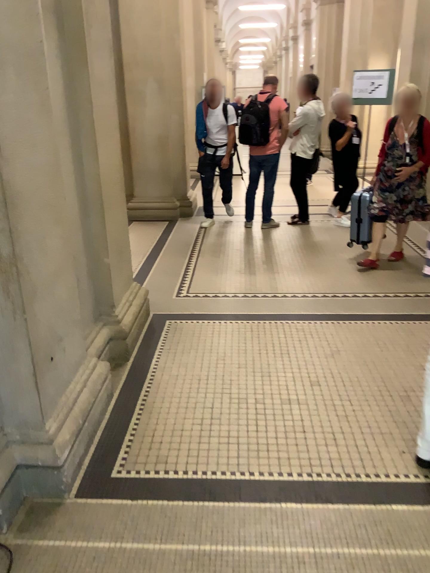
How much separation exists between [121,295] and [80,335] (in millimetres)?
807

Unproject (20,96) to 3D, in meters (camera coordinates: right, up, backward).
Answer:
(-0.67, 0.65, -1.64)

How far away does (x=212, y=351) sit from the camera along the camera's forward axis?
3.01 metres

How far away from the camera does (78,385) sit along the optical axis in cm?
218

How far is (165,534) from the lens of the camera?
1723mm

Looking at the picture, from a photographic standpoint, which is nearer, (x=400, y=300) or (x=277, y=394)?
(x=277, y=394)

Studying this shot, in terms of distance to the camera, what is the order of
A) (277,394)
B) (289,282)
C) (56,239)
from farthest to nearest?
(289,282)
(277,394)
(56,239)

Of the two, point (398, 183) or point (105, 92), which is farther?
point (398, 183)

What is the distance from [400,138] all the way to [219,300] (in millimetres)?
2109

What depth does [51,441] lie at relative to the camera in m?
1.87

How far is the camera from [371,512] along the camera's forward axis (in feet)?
5.92

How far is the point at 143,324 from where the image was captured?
336 cm

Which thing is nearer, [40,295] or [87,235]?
[40,295]

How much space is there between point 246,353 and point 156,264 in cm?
185

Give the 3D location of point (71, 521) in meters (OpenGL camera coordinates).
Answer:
(-0.54, -0.89, -1.78)

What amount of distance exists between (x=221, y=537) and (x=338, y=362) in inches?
55.7

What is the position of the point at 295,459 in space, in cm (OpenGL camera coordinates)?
(35, -76, -208)

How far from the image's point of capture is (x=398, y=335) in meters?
3.18

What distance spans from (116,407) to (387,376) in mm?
1508

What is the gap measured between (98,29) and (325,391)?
228cm

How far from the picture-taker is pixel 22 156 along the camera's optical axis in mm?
1659

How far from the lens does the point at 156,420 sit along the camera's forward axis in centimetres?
236

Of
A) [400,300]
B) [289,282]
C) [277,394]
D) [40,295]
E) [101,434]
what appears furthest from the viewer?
[289,282]
